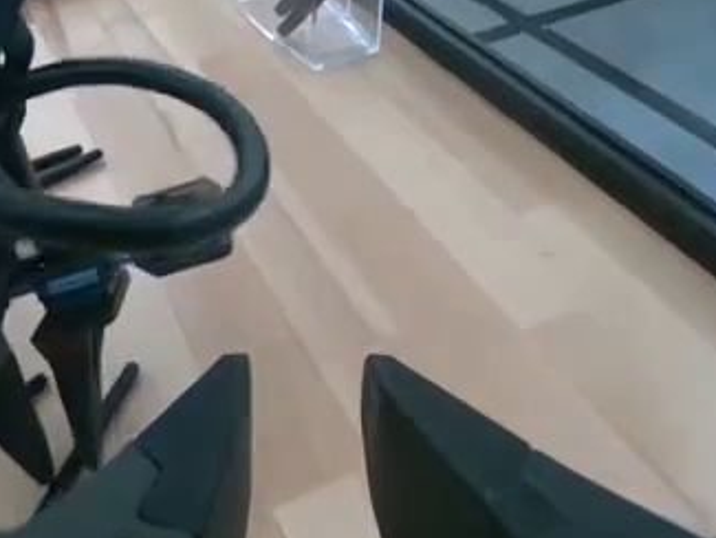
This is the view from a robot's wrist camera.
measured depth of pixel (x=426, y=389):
0.096 m
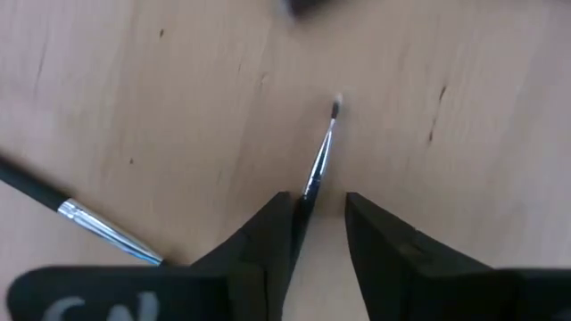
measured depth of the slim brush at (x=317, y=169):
0.101 m
